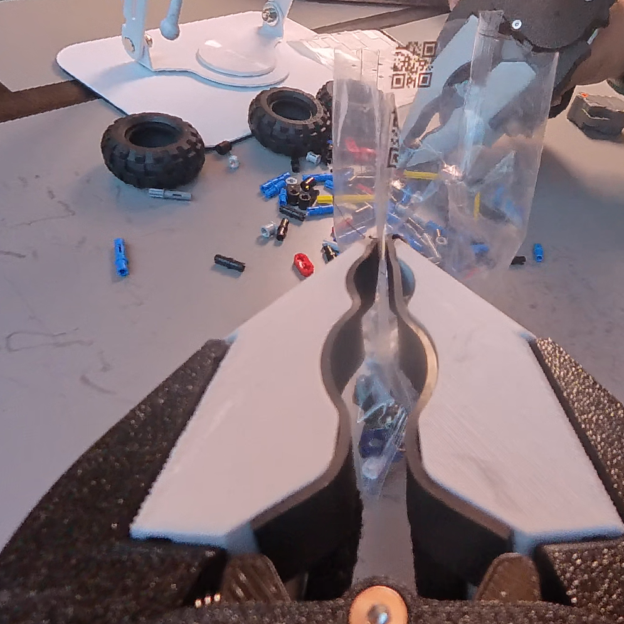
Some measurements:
what depth is the point at (x=172, y=525) at
Answer in cm.
Answer:
~6.9 centimeters
How much distance separates the camera from the point at (x=250, y=493), in cm?
Answer:
~7.2 centimeters
What's the z-distance of the point at (x=199, y=362) from the camera, in cm?
Answer:
~9.6 centimeters
So how far away from us is the point at (x=382, y=611) in this picture, in cm?
Answer:
~5.4 centimeters
distance from camera to the point at (x=386, y=162), in cm?
Answer:
~12.2 centimeters
